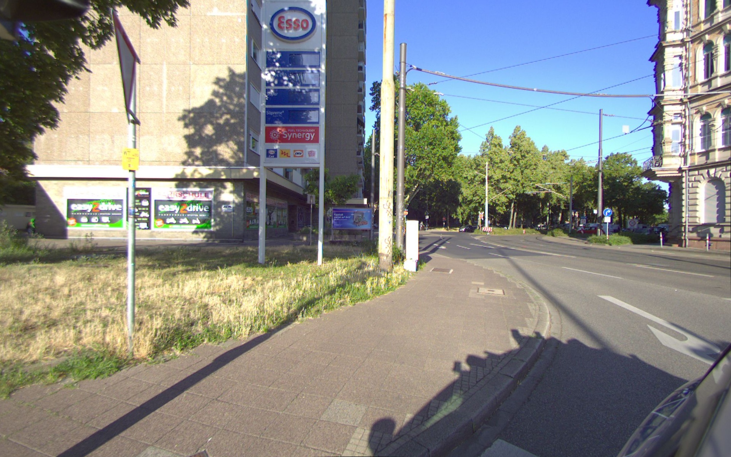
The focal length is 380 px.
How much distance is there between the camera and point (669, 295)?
25.7ft

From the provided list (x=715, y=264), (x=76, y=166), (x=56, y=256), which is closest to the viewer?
(x=56, y=256)

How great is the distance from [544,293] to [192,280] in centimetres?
721

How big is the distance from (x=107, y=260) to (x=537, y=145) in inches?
2743

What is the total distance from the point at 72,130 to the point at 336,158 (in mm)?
28440

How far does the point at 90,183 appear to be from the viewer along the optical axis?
22346mm

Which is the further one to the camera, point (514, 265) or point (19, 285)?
point (514, 265)

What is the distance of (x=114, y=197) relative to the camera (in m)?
22.3

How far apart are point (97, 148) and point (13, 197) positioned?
18.2 m

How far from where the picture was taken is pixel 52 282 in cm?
669

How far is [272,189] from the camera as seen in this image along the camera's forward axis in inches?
1122

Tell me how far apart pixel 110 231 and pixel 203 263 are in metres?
16.6

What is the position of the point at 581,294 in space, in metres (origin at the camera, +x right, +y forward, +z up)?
(4.76, 8.13, -1.45)

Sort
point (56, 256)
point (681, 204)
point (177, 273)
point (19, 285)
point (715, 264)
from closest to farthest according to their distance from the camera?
point (19, 285) → point (177, 273) → point (56, 256) → point (715, 264) → point (681, 204)

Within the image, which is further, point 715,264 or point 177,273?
point 715,264

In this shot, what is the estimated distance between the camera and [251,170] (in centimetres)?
2157

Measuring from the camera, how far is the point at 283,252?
12.4 meters

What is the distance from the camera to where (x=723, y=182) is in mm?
22255

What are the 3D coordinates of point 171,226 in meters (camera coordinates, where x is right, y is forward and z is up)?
(-11.12, 22.24, -0.12)

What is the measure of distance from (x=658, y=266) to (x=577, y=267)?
9.18 feet

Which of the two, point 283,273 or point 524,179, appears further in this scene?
point 524,179

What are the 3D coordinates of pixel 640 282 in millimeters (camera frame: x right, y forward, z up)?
(7089, 9575, -1415)

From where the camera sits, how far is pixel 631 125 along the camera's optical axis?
16.6 metres
